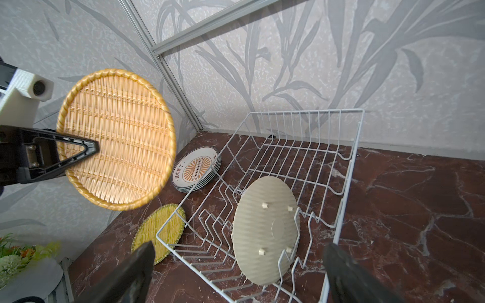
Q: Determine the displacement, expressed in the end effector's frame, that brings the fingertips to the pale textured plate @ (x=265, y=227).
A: 0.048 m to the right, 0.156 m down, 0.151 m forward
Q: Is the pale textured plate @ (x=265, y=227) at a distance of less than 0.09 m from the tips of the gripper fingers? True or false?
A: False
